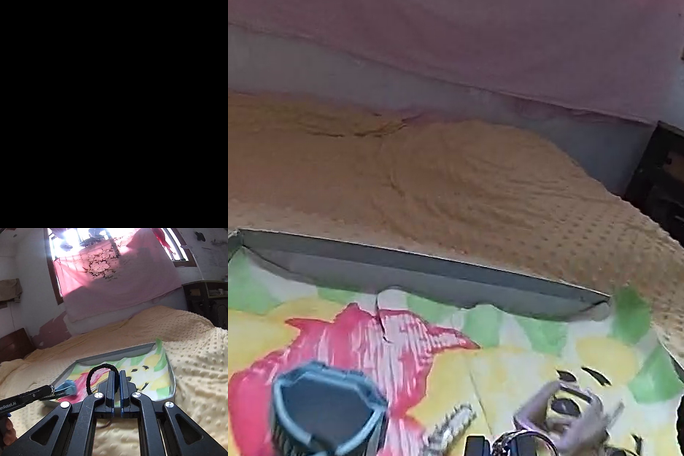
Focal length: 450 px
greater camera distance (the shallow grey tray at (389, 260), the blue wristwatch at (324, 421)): the shallow grey tray
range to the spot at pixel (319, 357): 10 inches
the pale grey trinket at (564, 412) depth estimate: 9 inches
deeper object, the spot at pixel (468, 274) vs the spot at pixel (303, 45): the spot at pixel (303, 45)
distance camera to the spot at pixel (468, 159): 33 inches
